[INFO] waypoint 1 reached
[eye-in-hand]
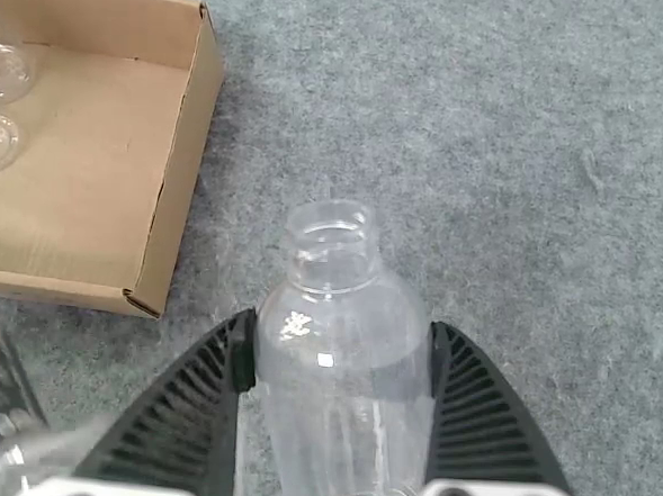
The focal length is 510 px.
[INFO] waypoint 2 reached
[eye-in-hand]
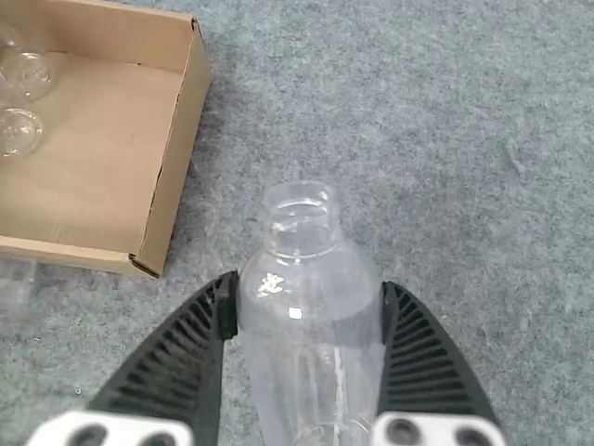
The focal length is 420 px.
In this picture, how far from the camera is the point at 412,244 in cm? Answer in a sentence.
The point at 412,244 sits about 27.9 centimeters away.
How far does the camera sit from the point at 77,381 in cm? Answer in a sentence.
That's 24.2 centimeters.
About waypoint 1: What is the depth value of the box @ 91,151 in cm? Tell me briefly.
29.3 centimeters from the camera.
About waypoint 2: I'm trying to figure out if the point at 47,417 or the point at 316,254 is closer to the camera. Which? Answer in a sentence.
The point at 316,254 is nearer.
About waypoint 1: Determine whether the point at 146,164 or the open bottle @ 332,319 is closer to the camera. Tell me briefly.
Going with the open bottle @ 332,319.
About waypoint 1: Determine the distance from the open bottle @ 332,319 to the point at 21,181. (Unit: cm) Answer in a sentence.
I'd say 23.8 centimeters.
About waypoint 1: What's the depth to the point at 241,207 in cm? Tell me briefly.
Estimated at 28.7 centimeters.
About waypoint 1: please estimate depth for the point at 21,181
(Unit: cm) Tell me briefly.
Depth: 28.5 centimeters.
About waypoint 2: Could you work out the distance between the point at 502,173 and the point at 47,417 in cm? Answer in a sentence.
I get 32.7 centimeters.
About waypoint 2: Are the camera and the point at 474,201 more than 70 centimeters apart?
No
